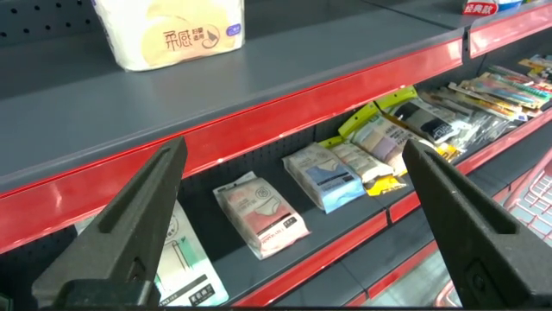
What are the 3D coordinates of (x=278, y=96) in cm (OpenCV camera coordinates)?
(0.2, -6.5, 29.2)

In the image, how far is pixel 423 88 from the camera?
985mm

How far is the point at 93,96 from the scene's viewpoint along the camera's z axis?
0.294 metres

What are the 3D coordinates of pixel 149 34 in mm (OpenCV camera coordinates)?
(-139, -138, 308)

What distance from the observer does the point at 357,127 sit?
85.4cm

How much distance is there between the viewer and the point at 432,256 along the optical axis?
1.121 meters

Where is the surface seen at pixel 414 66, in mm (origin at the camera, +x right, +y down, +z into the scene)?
(184, -125, 374)

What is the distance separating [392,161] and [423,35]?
415 mm

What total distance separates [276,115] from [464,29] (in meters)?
0.331

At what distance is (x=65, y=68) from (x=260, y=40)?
0.819 feet

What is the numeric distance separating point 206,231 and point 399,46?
0.540 metres

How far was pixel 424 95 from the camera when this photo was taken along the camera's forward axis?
0.952 meters

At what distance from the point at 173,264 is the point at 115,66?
357mm

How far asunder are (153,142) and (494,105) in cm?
110.1

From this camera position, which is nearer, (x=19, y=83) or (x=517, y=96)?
(x=19, y=83)

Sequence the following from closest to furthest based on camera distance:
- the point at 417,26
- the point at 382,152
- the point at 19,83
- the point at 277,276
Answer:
the point at 19,83 < the point at 417,26 < the point at 277,276 < the point at 382,152

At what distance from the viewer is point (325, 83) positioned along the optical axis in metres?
0.317

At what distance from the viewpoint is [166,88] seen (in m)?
0.300

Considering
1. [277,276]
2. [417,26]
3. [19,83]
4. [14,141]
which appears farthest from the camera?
[277,276]

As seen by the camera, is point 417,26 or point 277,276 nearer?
point 417,26

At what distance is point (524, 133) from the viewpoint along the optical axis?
915mm

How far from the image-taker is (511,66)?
46.53 inches

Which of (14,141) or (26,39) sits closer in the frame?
(14,141)
